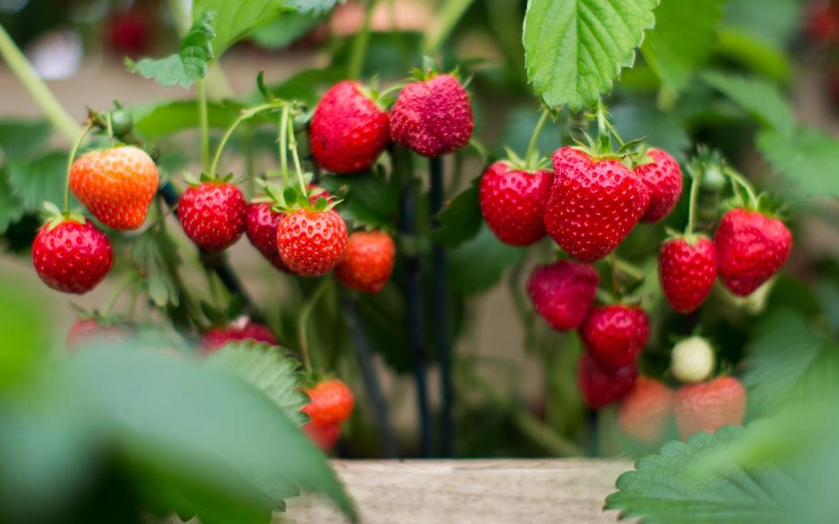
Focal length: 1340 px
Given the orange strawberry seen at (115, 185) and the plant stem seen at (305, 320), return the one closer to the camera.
For the orange strawberry seen at (115, 185) versus the plant stem seen at (305, 320), closer to the camera is the orange strawberry.
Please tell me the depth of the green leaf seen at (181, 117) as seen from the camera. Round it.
The green leaf seen at (181, 117) lies at roughly 61 cm from the camera.
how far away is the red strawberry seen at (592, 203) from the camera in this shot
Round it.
The camera sees the red strawberry seen at (592, 203) at a depth of 49 cm.
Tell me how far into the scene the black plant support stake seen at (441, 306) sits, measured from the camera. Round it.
The black plant support stake seen at (441, 306) has a depth from the camera of 61 cm.
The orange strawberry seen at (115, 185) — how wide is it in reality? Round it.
The orange strawberry seen at (115, 185) has a width of 3 cm.
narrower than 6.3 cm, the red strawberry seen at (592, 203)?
Yes
